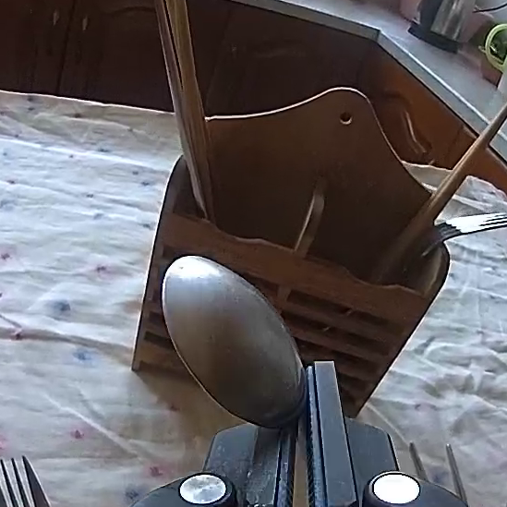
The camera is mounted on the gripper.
[request] Does the kettle come after or before the image centre in a right-to-left scan? Format: JSON
[reply] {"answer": "before"}
[request] If one arm comes in from the left edge of the photo and another from the right, which arm is farther from the kettle, left or right? Format: JSON
[reply] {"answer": "left"}
